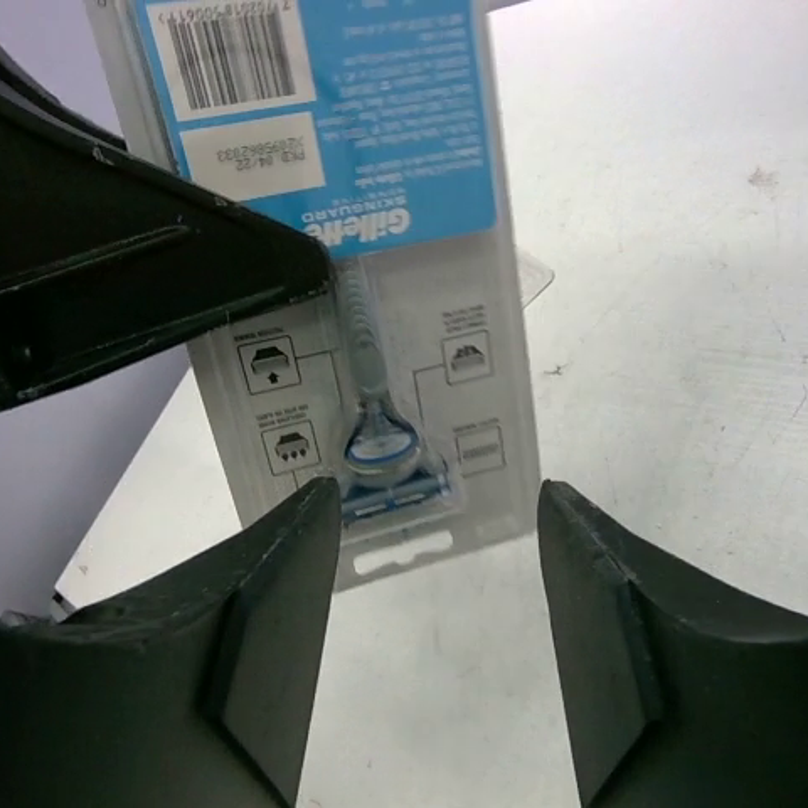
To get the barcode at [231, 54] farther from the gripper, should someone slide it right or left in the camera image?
Left.
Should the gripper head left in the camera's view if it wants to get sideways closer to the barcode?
Yes.
